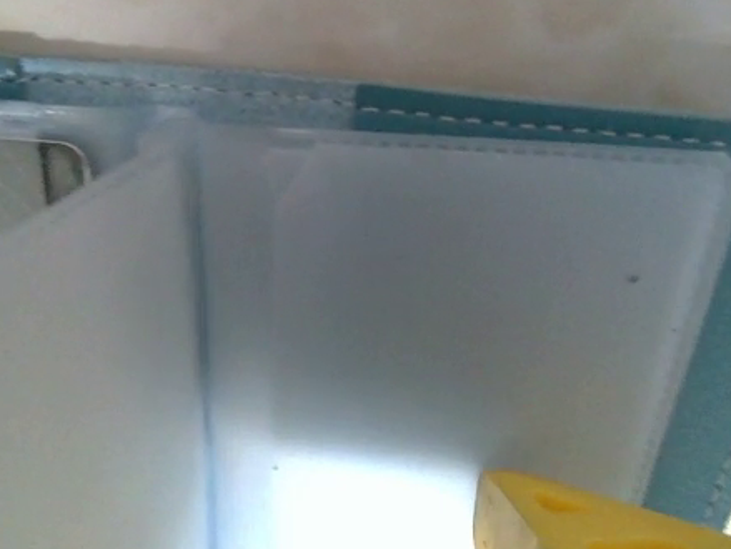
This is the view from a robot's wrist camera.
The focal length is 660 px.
Measured from the camera, the spot at pixel [313, 175] is 7.8 centimeters away.
The distance from the spot at pixel [313, 175] to the spot at pixel [470, 108] is 2.1 centimeters.
The Euclidean distance from the spot at pixel [312, 90] to the spot at pixel [203, 348] measures 3.7 centimeters.
